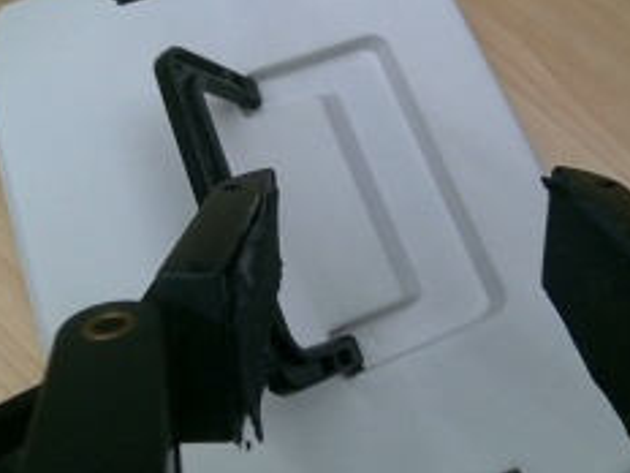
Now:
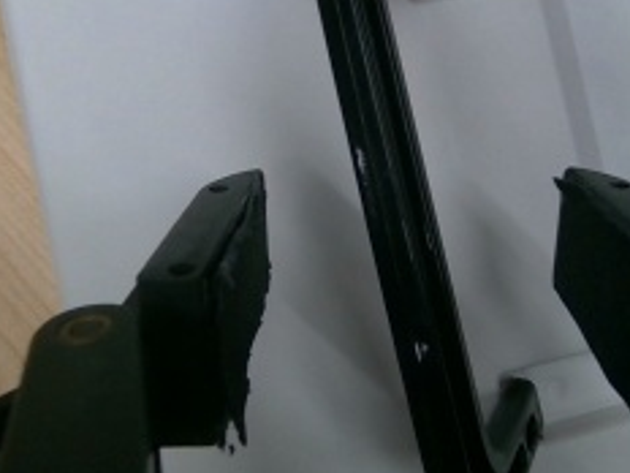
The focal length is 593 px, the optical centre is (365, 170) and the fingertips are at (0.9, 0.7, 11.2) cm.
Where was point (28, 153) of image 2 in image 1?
[16, 251]
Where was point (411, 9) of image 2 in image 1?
[245, 122]
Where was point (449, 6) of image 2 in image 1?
[269, 117]
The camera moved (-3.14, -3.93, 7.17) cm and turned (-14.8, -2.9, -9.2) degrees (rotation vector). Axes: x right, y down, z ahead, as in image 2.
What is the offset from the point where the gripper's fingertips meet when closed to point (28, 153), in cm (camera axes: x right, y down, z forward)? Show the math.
Match in image 1: (16, 251)
Lens distortion: small
Without the rotation = (16, 251) rotated by (14.8, 2.9, 9.2) degrees = (56, 44)
Shift in y = 44 − 153 = -109 px
Pixels from centre = 44 − 170 = -126 px
Depth = (focal length × move down − pixels from centre × move ahead) ÷ shift = (593 × (-3.93) − (-126) × 7.17) ÷ (-109) = (-2330.49 − (-903.42)) ÷ (-109) = -1427.07 ÷ (-109) = 13.1 cm
Right of the camera = (x − centre x) × depth ÷ focal length = (28 − 365) × 13.1 ÷ 593 = -7.4 cm
Down from the camera = (y − centre y) × depth ÷ focal length = (153 − 170) × 13.1 ÷ 593 = -0.4 cm
Offset = (right, down, depth) − fingertips = (-7.4, -0.4, 13.1) − (0.9, 0.7, 11.2) = (-8.3, -1.1, 1.9) cm
If I closed now, would that point be between the fingertips? no
